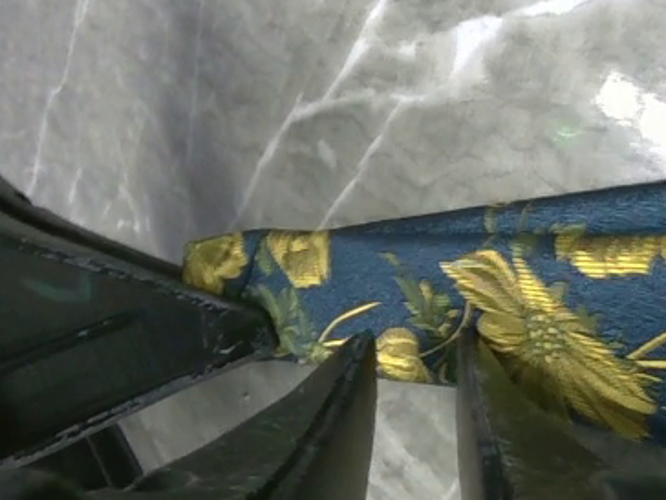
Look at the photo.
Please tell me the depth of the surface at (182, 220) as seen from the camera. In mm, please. 266mm
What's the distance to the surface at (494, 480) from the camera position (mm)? 75mm
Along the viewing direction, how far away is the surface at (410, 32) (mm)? 154mm
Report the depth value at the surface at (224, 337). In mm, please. 197mm
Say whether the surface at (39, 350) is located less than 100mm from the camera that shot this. no
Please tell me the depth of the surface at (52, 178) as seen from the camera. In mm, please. 388mm
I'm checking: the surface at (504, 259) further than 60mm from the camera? yes
